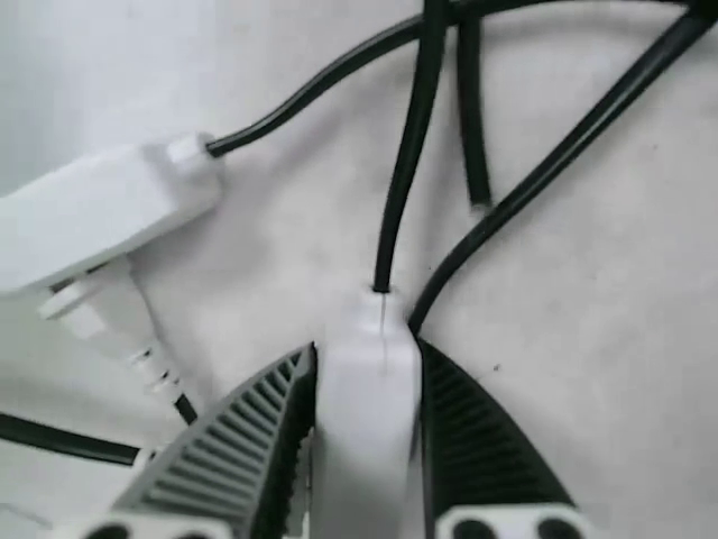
the surface at (664, 111) vs the surface at (173, 372) nearer camera: the surface at (664, 111)
range to the white socket block seen at (101, 213): 0.096 meters
the surface at (715, 427) depth: 0.105 meters
the surface at (614, 453) or the surface at (631, 26) farther away: the surface at (614, 453)
